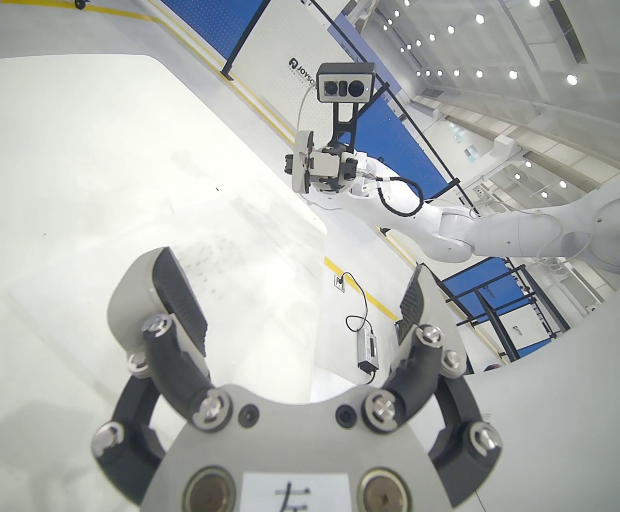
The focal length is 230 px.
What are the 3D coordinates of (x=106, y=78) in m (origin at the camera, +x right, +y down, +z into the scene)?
(-0.319, -0.289, 0.346)

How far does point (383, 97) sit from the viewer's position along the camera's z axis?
247.5 cm

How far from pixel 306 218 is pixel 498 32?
19.271 feet

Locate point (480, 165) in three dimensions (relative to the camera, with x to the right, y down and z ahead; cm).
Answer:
(380.7, -192.3, 475.1)

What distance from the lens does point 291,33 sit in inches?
87.42

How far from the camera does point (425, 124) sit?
5.304 metres

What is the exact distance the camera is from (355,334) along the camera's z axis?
1.692 m

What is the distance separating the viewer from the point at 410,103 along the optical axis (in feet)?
17.809

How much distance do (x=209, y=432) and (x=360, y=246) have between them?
8.820ft

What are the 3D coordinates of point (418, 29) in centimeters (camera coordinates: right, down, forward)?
(261.0, -504.8, 475.9)

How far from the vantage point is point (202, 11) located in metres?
2.181

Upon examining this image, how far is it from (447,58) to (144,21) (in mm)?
5979

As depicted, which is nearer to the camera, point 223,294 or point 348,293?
point 223,294

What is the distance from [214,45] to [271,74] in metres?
0.679

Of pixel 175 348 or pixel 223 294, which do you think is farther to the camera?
pixel 223 294

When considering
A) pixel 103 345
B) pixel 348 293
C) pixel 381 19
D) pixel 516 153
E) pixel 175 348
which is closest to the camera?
pixel 175 348

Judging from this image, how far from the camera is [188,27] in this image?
229.6cm

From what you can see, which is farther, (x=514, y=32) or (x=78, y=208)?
(x=514, y=32)

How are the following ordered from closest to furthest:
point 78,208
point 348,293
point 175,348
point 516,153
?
point 175,348, point 78,208, point 348,293, point 516,153

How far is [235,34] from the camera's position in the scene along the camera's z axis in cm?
229.4

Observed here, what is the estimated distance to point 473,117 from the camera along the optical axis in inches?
196.46

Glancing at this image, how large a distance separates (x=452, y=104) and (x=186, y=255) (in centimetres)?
713.2

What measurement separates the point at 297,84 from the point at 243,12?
841 mm
